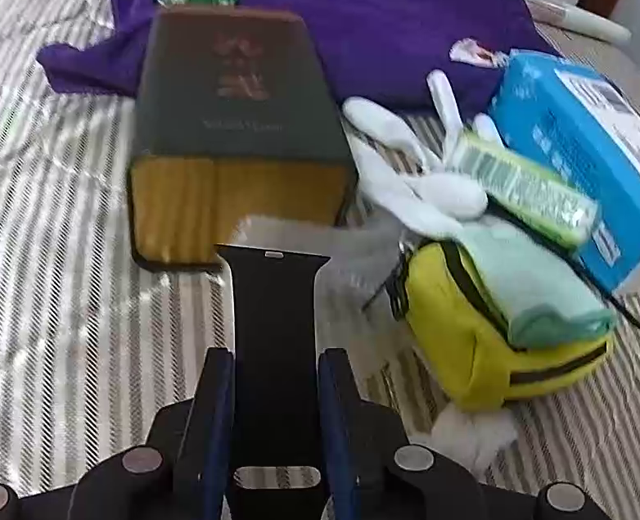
I need to know: is the blue carton at [602, 151] over 10 cm from the camera? Reply YES or NO.
YES
Of the purple towel at [365, 11] and the black watch strap at [275, 306], is the latter farther from the camera? Reply YES or NO.
NO
Tell me the distance from the viewpoint to the white glove at [452, 194]. Measure in cm. A rough figure will do.
about 21 cm
Can you tell if the yellow pouch at [480, 364] is more than 9.2 cm away from the camera? Reply YES or NO.
YES
Which of the folded mint cloth at [545, 298] and point [337, 453] is at the greater distance from the camera?
the folded mint cloth at [545, 298]
I need the actual distance from the green tissue pack at [520, 183] to the white glove at [452, 194], not the on-screen one. Measure in cm. A rough figure will do.
about 3 cm
Tell me the distance from the viewpoint to point [155, 375]. Measure in cm. A rough figure will do.
about 17 cm
What's the spatial distance between the purple towel at [365, 11] and the blue carton at [602, 151] (cm)? A rough figure will do.
about 25 cm
